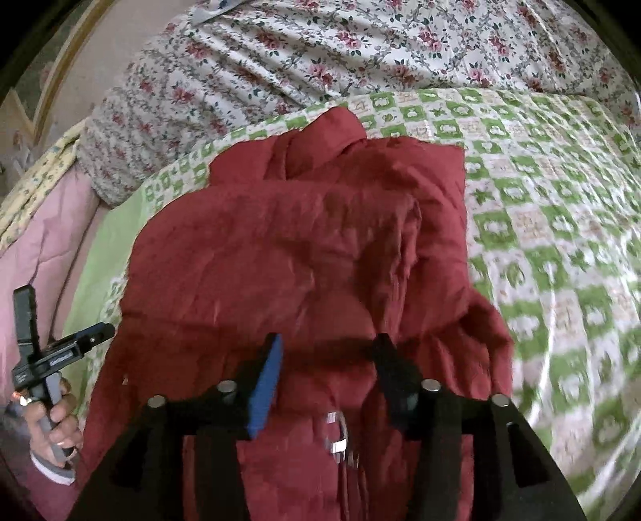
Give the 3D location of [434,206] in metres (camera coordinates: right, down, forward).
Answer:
(0.079, -0.049, 0.159)

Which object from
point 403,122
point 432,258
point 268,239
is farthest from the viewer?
point 403,122

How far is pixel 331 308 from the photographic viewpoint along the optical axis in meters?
0.142

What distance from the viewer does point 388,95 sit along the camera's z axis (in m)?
0.327

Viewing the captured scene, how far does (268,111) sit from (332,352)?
45.4 centimetres

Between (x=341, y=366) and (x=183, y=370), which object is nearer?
(x=341, y=366)

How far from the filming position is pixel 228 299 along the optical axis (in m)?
0.168

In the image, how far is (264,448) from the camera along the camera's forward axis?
12.6 centimetres

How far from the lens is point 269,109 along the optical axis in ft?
1.271

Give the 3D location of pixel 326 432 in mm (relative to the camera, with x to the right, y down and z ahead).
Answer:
(1, 95, 127)

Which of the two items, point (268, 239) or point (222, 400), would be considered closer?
point (222, 400)

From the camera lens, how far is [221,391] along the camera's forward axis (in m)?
0.071

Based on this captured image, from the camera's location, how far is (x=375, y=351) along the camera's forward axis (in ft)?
0.350

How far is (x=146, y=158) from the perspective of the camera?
46.4 centimetres

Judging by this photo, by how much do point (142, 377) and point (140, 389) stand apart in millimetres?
16

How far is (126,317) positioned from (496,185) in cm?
47.9

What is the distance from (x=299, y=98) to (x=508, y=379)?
49.3 centimetres
